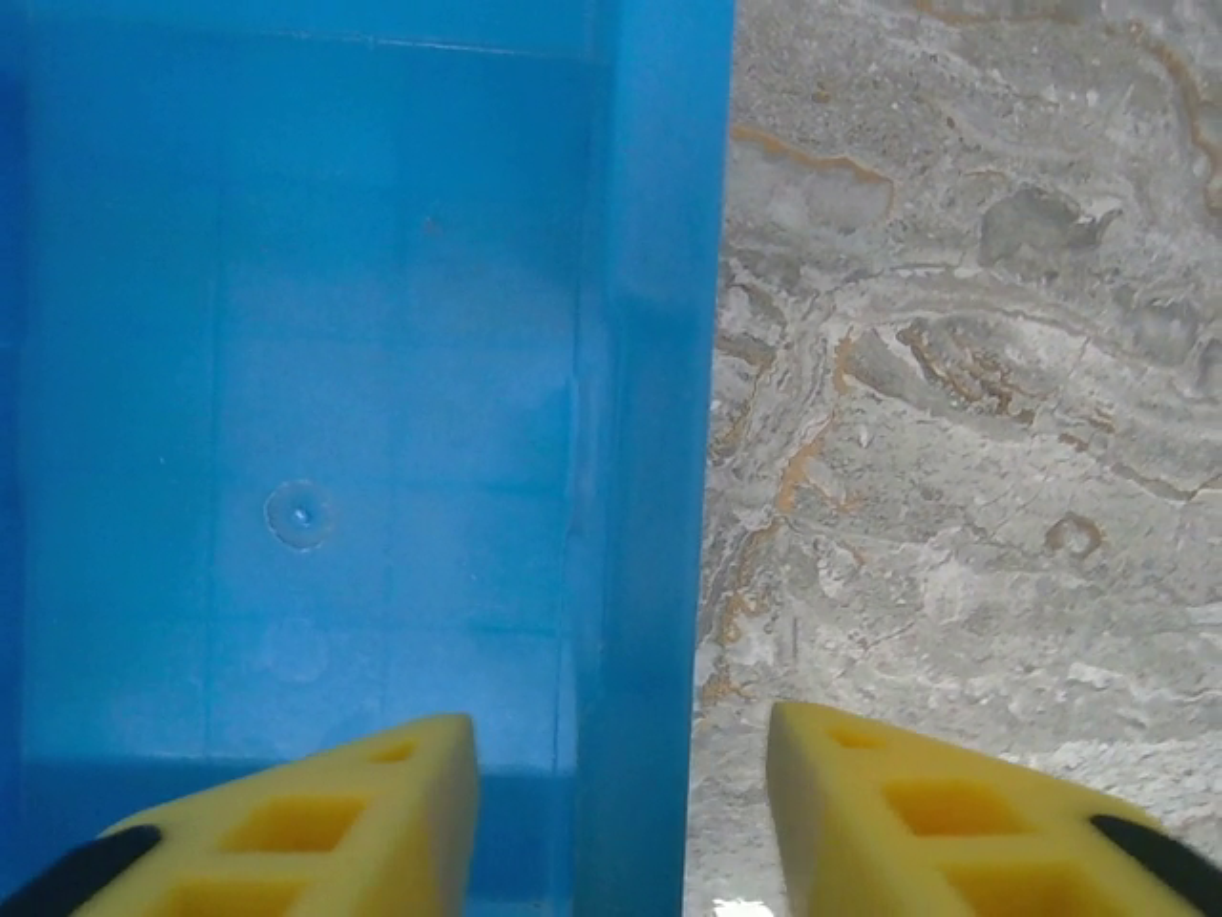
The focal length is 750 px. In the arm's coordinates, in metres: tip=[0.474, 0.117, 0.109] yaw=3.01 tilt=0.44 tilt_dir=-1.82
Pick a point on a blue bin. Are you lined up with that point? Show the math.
Blue bin: at (358, 268)
Going straight down, the gripper lands at: (601, 604)
Offset right in the picture ≈ -0.054 m
Offset up in the picture ≈ 0.081 m
Picture right, in the arm's axes = (cos(yaw), sin(yaw)) = (cos(3.01), sin(3.01)) = (-0.991, 0.131)
Picture up, in the arm's axes = (-sin(yaw), cos(yaw)) = (-0.131, -0.991)
Move = offset right × picture right + offset up × picture up = -0.054 × (-0.991, 0.131) + 0.081 × (-0.131, -0.991) = (0.043, -0.087) m
Goal = tip + move = (0.474, 0.117) + (0.043, -0.087) = (0.517, 0.030) m
Length of the move = √(0.043² + (-0.087)²) = 0.097 m
Lined up (within 0.02 m)? 0.097 ≥ 0.02, so no
